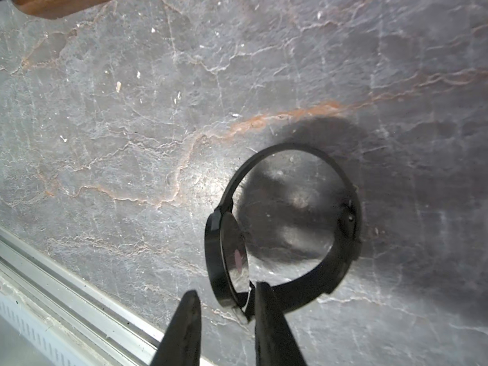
Suppose the gripper grabbed at its current spot and missed the loose black watch at pixel x=348, y=218; from the camera's view, was the miss to the right or left of the loose black watch at pixel x=348, y=218?
Answer: left
Loading items starting from the right side of the image, is the loose black watch at pixel x=348, y=218 loaded before or after the metal rail at pixel x=58, y=275?
Answer: before
